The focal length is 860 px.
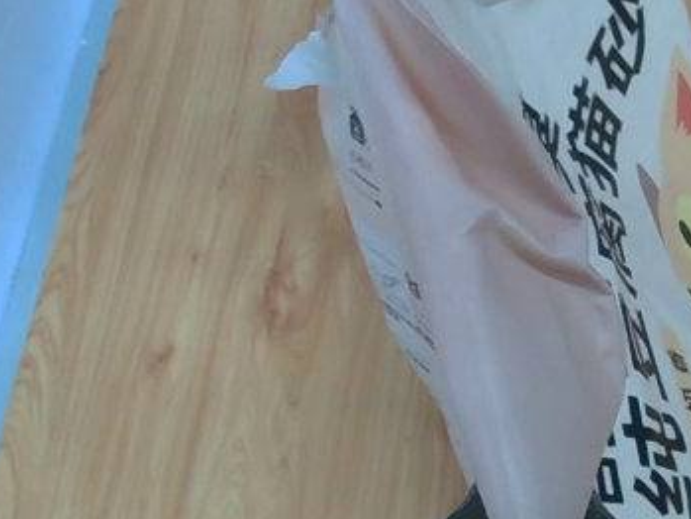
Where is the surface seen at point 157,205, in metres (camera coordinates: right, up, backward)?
(-0.101, 0.029, -0.519)

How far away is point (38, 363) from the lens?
0.512 metres

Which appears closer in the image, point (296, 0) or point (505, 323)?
point (505, 323)

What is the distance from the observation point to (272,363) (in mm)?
452

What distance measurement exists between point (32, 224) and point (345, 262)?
0.210m

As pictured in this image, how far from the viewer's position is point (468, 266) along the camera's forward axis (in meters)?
0.105

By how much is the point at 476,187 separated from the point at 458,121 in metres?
0.013

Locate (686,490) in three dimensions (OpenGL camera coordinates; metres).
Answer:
(0.079, -0.054, -0.187)

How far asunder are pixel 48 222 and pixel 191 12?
15.0 cm

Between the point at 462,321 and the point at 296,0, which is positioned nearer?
the point at 462,321

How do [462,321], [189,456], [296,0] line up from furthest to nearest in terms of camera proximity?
[296,0]
[189,456]
[462,321]

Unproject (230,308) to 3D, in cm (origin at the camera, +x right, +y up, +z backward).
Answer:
(-5.8, -2.6, -47.5)

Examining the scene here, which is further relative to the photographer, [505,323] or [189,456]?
[189,456]

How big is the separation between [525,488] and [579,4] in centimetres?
15.9

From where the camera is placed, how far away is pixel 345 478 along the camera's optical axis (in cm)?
41.4

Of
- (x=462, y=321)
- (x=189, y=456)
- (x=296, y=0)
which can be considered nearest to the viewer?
(x=462, y=321)

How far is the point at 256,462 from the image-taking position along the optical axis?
43.6 centimetres

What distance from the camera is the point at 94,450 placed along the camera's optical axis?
1.568ft

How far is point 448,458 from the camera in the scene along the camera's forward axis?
1.300 feet

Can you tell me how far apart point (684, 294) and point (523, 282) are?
5.80 inches

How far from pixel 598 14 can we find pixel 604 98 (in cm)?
2.2

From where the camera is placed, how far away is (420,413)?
0.410 meters

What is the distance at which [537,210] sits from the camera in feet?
0.395
